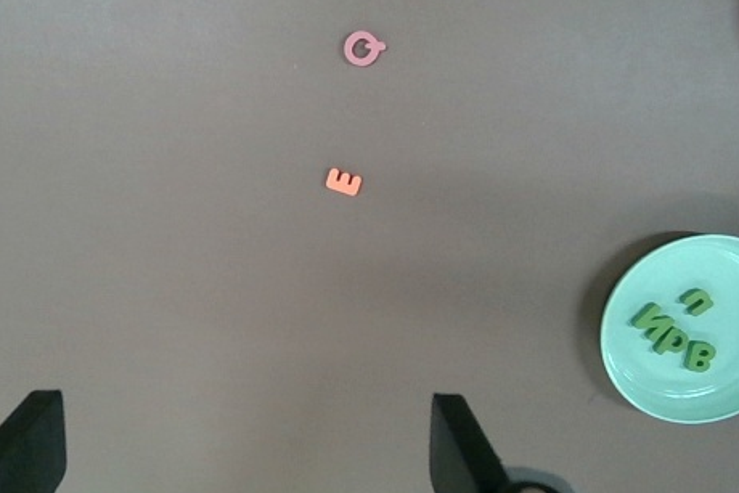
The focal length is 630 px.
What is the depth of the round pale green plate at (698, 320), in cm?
66.0
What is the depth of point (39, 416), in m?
0.14
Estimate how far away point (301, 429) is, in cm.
67.0
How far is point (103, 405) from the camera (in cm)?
67.1
